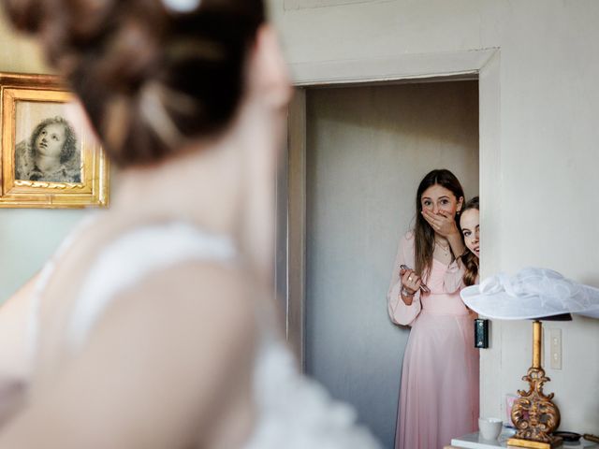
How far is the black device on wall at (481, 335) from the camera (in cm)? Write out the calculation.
Edge pixels: (481, 318), (481, 348)
Real span ≈ 10.2 cm
Span in pixels = 348 − 318 = 30 px
Focal length ≈ 850 px
Depth = focal length × real span ÷ span in pixels = 850 × 10.2 ÷ 30 = 289.0 cm
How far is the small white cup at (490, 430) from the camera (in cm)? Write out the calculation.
Edge pixels: (478, 425), (502, 425)
Real span ≈ 7.6 cm
Span in pixels = 502 − 478 = 24 px
Depth = focal length × real span ÷ span in pixels = 850 × 7.6 ÷ 24 = 269.2 cm
